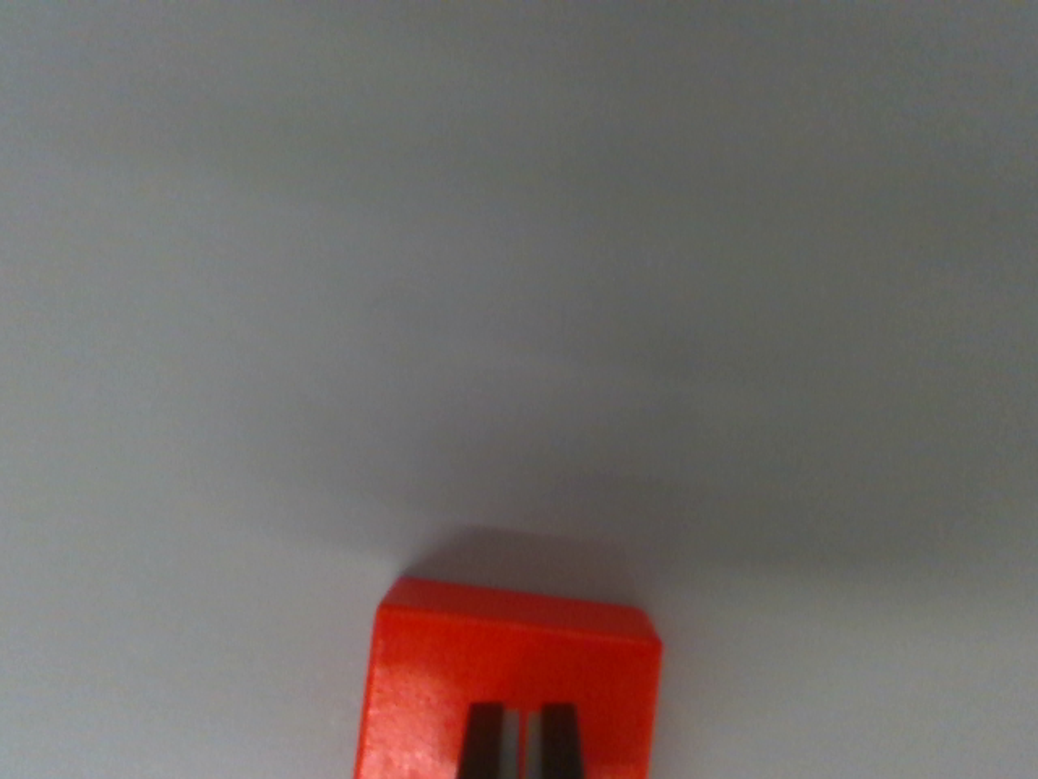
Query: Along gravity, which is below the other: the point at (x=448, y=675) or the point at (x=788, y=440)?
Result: It's the point at (x=788, y=440).
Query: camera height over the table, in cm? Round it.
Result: The camera is at 17 cm.
